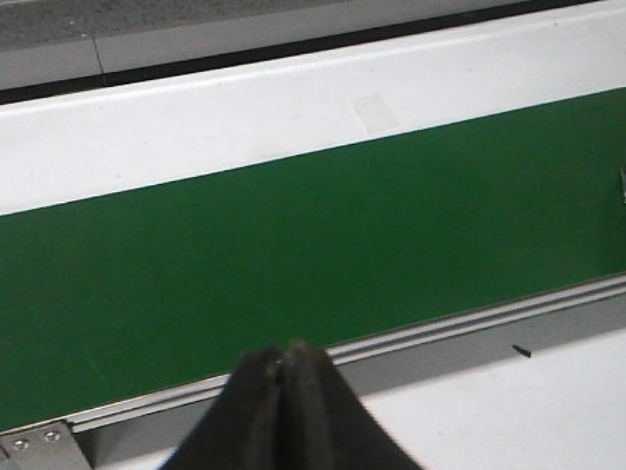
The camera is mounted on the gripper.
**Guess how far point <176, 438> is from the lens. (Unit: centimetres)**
40.9 cm

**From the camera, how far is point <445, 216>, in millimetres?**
433 mm

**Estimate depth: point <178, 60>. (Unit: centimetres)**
62.2 cm

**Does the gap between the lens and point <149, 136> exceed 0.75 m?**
no

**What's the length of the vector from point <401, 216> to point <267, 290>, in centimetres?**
10.1 cm

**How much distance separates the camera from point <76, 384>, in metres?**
0.354 m

